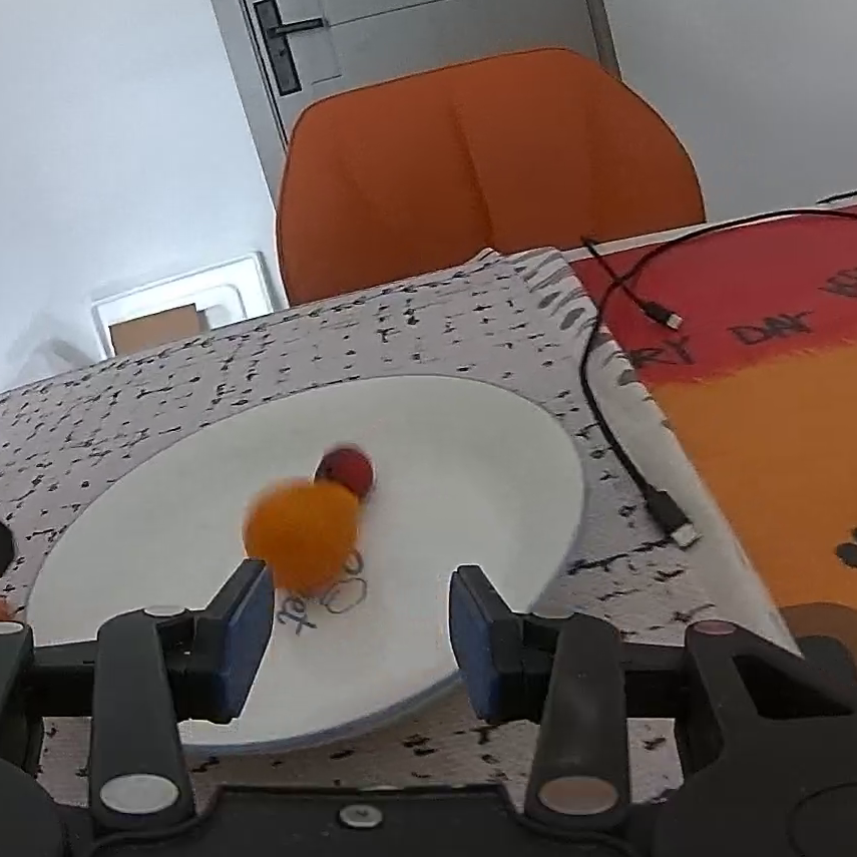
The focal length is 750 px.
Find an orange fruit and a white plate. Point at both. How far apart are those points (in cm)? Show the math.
Orange fruit: at (298, 523), depth: about 25.5 cm
White plate: at (476, 473), depth: about 28.6 cm
Offset across the image: about 6.8 cm
Depth offset = 28.6 - 25.5 = 3.1 cm
Total distance = sqrt(offset across the image^2 + depth offset^2) = sqrt(6.8^2 + 3.1^2) = 7.5 cm
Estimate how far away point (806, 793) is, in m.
0.050
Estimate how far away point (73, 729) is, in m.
0.234
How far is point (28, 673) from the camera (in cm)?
8.2
